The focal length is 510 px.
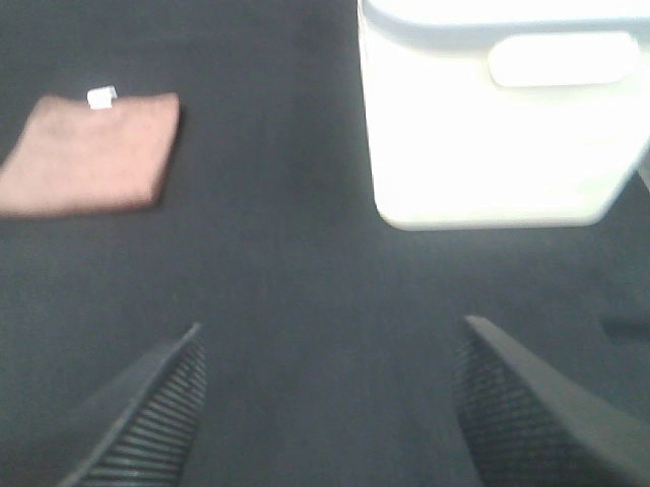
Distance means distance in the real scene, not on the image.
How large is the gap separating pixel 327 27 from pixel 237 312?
0.47 meters

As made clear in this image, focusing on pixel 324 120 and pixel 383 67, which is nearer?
pixel 383 67

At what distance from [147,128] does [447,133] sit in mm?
353

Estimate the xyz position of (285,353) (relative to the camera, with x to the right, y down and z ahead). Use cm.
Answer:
(-3.1, 10.1, 40.1)

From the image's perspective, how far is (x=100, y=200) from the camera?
0.50 m

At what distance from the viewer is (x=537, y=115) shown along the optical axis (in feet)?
1.19

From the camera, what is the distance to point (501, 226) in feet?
1.57

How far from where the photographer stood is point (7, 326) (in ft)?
1.39

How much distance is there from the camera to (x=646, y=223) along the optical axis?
47.8 centimetres

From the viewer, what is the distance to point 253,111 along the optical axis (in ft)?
1.98

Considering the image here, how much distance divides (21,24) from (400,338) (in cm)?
71.3

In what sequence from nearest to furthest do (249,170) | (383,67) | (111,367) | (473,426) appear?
(473,426) < (383,67) < (111,367) < (249,170)

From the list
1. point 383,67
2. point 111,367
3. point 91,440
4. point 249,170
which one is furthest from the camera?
point 249,170

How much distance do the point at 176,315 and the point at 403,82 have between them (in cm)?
26.0

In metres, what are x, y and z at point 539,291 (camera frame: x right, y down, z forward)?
(0.181, 0.056, 0.432)

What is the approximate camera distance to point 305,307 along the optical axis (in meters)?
0.43

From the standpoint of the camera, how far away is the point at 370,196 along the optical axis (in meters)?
0.51

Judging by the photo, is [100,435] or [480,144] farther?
[480,144]

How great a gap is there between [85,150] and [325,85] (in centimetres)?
28.7

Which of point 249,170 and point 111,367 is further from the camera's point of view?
point 249,170

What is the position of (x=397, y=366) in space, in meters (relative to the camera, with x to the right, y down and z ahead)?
(0.056, 0.108, 0.392)

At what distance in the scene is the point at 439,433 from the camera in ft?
1.18

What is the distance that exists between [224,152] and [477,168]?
10.95 inches
